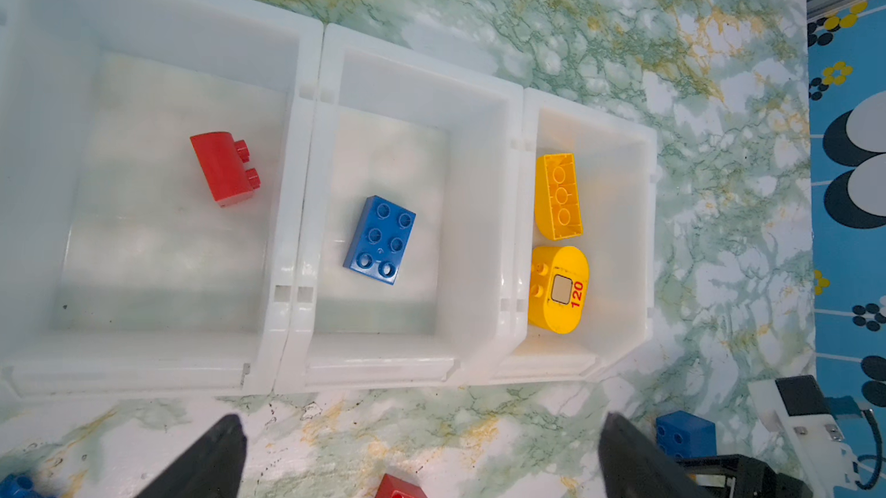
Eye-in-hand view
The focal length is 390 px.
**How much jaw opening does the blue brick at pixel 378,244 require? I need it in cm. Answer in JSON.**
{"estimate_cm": 3.5}

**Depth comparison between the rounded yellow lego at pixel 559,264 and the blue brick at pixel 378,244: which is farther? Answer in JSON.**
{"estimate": "rounded yellow lego"}

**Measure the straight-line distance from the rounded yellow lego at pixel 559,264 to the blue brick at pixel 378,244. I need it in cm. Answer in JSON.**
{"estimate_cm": 14.1}

